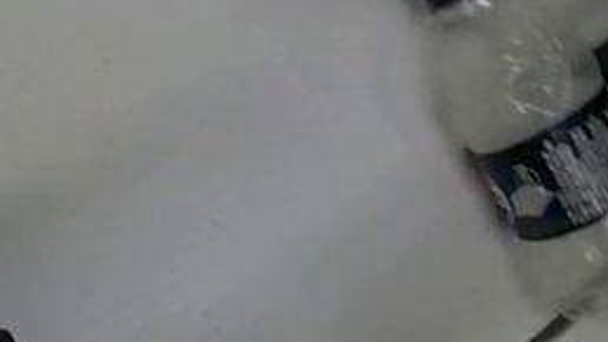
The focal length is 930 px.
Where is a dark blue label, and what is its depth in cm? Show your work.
Position in the image: (576, 173)
Edge pixels: (544, 131), (589, 222)
Size in the image = √((589 - 544)² + (222 - 131)²) = 102 px
Real size ≈ 3.8 cm
Depth = focal length · real size / size in the image = 930 · 3.8 / 102 = 34.6 cm
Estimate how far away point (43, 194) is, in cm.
27.9
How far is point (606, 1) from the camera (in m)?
0.427
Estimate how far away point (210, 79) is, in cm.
31.2
